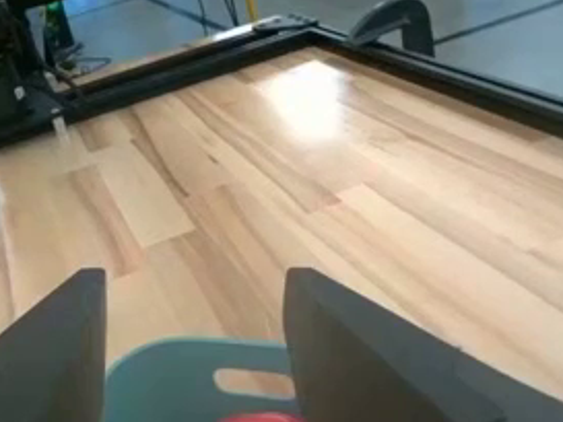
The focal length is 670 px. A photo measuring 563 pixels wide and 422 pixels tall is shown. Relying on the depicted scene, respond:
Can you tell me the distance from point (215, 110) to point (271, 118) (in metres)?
0.07

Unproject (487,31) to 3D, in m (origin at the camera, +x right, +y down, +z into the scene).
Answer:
(0.950, -0.853, 3.366)

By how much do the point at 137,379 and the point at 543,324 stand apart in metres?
0.19

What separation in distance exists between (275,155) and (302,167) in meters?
0.04

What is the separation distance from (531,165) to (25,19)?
0.78 meters

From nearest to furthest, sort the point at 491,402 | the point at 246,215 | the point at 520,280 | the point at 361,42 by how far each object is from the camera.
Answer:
the point at 491,402 < the point at 520,280 < the point at 246,215 < the point at 361,42

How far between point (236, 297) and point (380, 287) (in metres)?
0.08

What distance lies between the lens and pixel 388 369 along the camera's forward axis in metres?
0.08

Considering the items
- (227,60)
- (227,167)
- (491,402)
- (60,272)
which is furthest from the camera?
(227,60)

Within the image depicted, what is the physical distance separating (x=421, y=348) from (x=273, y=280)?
0.32 metres

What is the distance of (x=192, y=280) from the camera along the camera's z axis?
0.41m

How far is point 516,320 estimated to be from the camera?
348 mm

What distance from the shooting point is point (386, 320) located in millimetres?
89

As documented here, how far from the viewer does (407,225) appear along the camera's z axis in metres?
0.43

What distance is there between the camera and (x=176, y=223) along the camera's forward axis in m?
0.48

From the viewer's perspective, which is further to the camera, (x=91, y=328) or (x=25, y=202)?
(x=25, y=202)

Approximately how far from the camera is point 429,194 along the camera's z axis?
460 millimetres

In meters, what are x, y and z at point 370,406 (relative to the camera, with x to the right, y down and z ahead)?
(0.009, 0.022, 0.080)

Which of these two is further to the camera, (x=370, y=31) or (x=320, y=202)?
(x=370, y=31)

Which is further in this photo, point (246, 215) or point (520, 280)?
point (246, 215)

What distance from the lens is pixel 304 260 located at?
0.41 m

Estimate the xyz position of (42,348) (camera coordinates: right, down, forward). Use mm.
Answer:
(-27, 16, 72)

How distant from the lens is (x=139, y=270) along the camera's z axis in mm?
428
